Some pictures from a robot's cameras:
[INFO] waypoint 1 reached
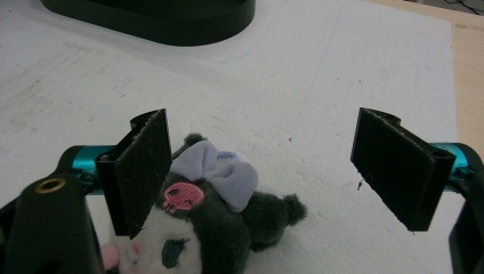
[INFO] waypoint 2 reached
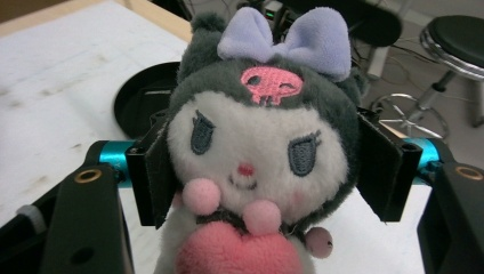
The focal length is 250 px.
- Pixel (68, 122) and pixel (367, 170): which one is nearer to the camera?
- That would be pixel (367, 170).
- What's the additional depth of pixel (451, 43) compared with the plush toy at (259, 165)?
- Looks like 64.9cm.
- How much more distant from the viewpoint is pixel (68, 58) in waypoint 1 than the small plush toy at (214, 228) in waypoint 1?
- About 14.8cm further away.
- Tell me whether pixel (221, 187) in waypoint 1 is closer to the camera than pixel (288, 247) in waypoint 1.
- Yes
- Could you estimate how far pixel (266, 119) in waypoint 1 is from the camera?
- It's about 20.2cm away.
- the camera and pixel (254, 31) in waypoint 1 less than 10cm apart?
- No
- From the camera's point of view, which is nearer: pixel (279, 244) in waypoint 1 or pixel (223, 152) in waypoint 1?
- Looks like pixel (279, 244) in waypoint 1.
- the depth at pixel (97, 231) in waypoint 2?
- Depth: 5.2cm.
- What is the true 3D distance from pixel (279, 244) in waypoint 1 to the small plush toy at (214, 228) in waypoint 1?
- Best guess: 6.2cm.
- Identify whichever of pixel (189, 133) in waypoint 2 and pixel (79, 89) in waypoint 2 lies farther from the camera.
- Pixel (79, 89) in waypoint 2 is deeper.
